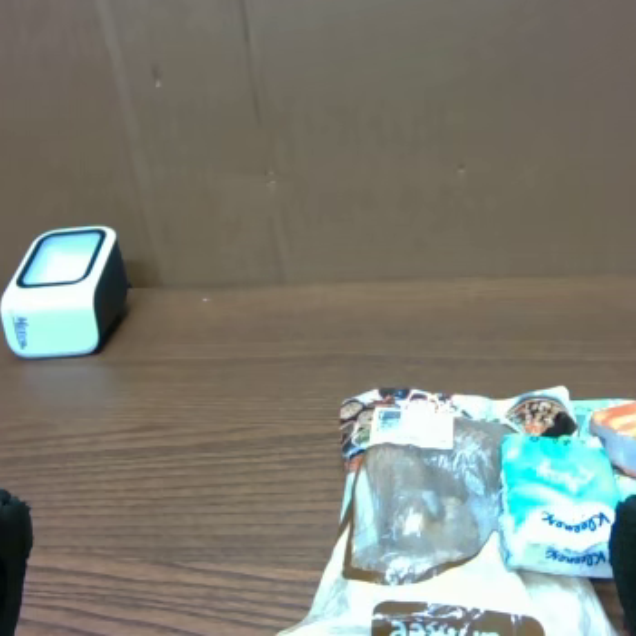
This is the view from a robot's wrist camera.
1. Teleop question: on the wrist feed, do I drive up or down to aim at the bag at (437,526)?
down
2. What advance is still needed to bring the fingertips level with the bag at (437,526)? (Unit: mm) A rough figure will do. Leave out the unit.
144
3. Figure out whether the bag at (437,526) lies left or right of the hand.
right
